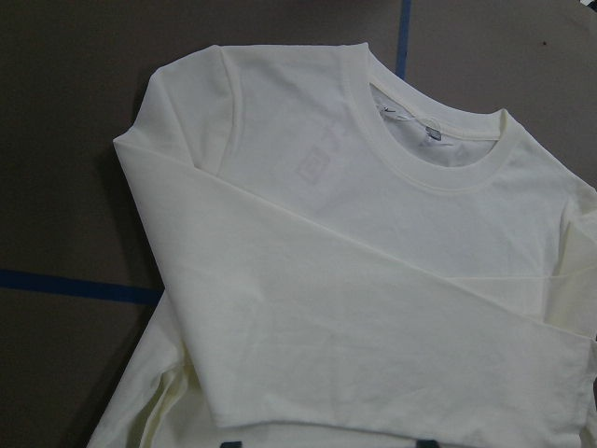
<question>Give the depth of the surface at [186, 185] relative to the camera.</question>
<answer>Somewhere near 28.6 centimeters.</answer>
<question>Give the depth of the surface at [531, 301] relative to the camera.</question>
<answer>Somewhere near 42.1 centimeters.</answer>
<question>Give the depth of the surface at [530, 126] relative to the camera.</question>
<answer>Somewhere near 45.0 centimeters.</answer>
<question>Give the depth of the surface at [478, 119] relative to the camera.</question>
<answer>Somewhere near 42.1 centimeters.</answer>
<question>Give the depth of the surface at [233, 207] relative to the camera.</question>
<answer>Somewhere near 30.0 centimeters.</answer>
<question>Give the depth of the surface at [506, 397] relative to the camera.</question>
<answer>Somewhere near 38.9 centimeters.</answer>
